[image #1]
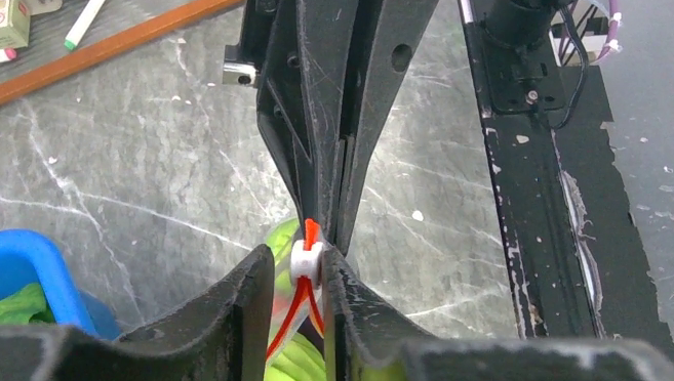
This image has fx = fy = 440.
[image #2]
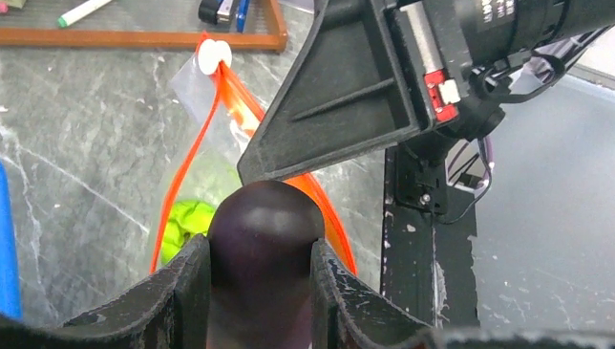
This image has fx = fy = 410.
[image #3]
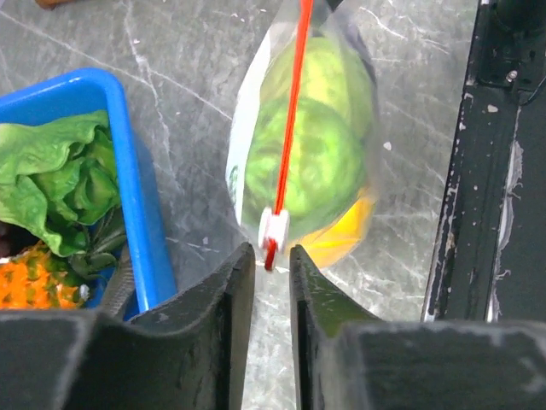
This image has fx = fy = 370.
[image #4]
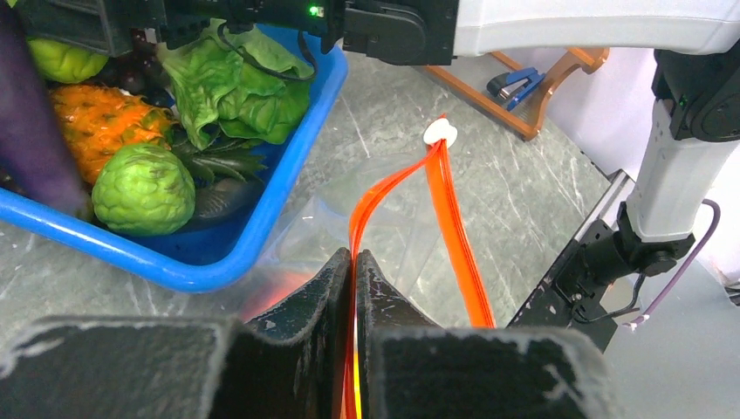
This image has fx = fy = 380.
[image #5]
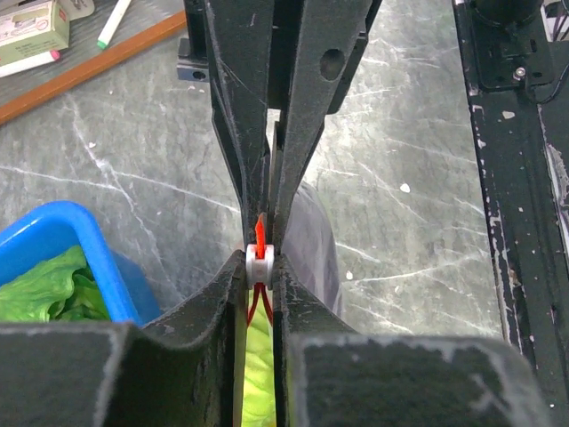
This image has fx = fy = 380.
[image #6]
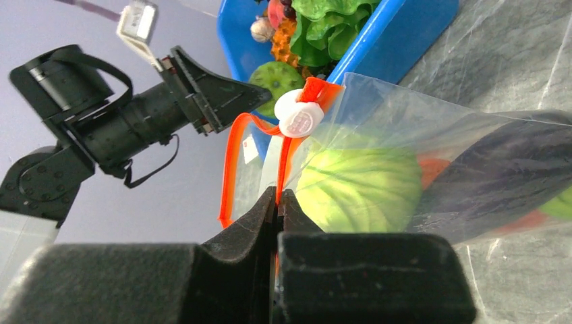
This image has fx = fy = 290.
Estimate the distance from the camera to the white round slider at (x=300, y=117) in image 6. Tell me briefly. Maybe 10.5cm.
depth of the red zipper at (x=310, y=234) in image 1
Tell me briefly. The red zipper at (x=310, y=234) in image 1 sits about 15.3cm away.
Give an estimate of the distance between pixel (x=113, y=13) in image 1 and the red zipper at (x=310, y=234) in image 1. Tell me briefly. Straight line: 50.0cm.
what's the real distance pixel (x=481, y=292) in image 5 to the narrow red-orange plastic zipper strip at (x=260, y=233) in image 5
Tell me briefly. Just about 29.6cm.
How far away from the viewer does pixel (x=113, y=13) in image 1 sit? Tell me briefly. I'd say 51.8cm.
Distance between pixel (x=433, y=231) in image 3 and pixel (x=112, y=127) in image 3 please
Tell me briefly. 34.9cm
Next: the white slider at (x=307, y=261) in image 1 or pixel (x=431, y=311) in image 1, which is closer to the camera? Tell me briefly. The white slider at (x=307, y=261) in image 1 is nearer.
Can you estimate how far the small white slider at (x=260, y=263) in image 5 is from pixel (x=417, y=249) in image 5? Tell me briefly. Close to 28.3cm.
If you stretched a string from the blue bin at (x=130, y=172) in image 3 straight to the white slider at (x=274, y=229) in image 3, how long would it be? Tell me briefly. 23.7cm
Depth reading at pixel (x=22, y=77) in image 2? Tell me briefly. 46.6cm, roughly.
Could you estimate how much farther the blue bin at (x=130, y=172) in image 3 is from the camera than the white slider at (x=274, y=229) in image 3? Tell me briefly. by 19.4cm
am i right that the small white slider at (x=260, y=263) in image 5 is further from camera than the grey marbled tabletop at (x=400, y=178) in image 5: No.
